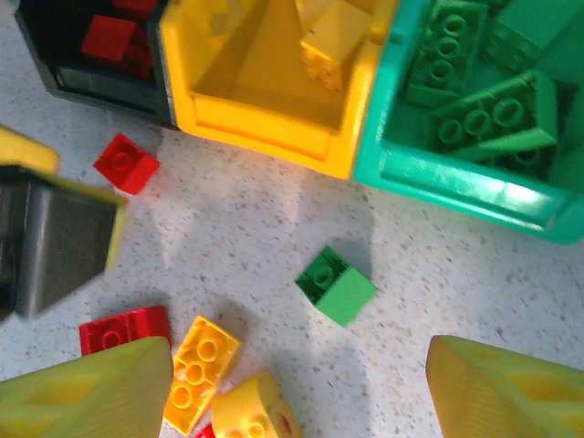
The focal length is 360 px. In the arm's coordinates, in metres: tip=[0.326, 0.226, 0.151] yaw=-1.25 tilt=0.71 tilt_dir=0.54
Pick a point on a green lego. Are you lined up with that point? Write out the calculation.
Green lego: at (335, 285)
Spot straight below the gripper: (336, 327)
Error right in the picture ≈ 0.002 m
Error up in the picture ≈ 0.025 m
Picture right, in the arm's axes = (cos(yaw), sin(yaw)) = (cos(-1.25), sin(-1.25)) = (0.315, -0.949)
Picture up, in the arm's axes = (-sin(yaw), cos(yaw)) = (0.949, 0.315)
Move = error right · picture right + error up · picture up = 0.002 · (0.315, -0.949) + 0.025 · (0.949, 0.315) = (0.024, 0.006) m
Goal = tip + move = (0.326, 0.226) + (0.024, 0.006) = (0.350, 0.232) m
Length of the move = √(0.024² + 0.006²) = 0.025 m
Lined up (within 0.02 m)? 0.025 ≥ 0.02, so no
